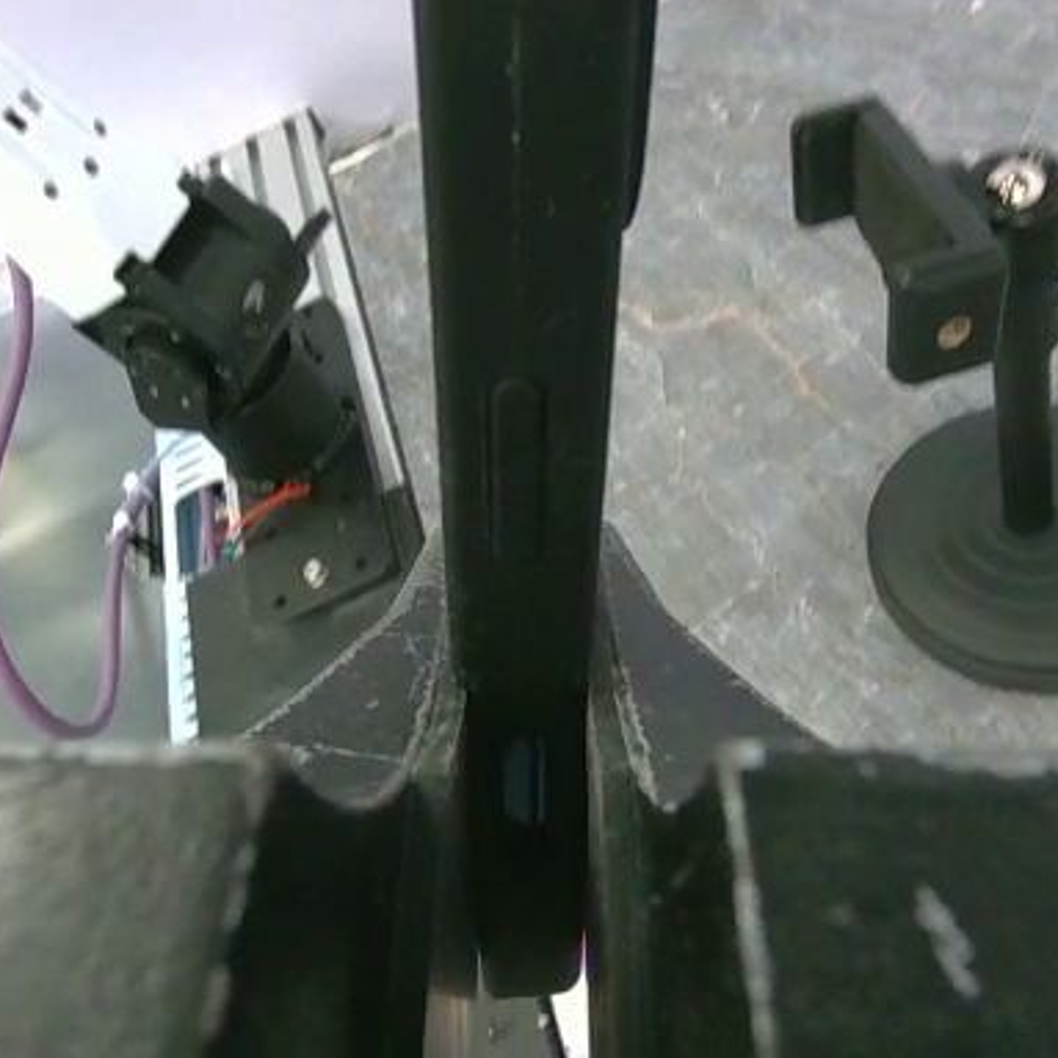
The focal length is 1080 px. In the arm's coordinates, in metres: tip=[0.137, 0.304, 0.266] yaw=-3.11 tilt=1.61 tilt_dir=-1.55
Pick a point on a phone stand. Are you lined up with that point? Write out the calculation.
Phone stand: at (1040, 545)
Going straight down, the gripper lands at: (811, 996)
Error right in the image ≈ 0.102 m
Error up in the image ≈ 0.124 m
Image right, in the arm's axes = (cos(yaw), sin(yaw)) = (cos(-3.11), sin(-3.11)) = (-1.000, -0.032)
Image up, in the arm's axes = (-sin(yaw), cos(yaw)) = (0.032, -1.000)
Move = error right × image right + error up × image up = 0.102 × (-1.000, -0.032) + 0.124 × (0.032, -1.000) = (-0.098, -0.127) m
Target = tip + move = (0.137, 0.304) + (-0.098, -0.127) = (0.039, 0.177) m
Distance to move = √((-0.098)² + (-0.127)²) = 0.160 m
Lined up (within 0.02 m)? 0.160 ≥ 0.02, so no
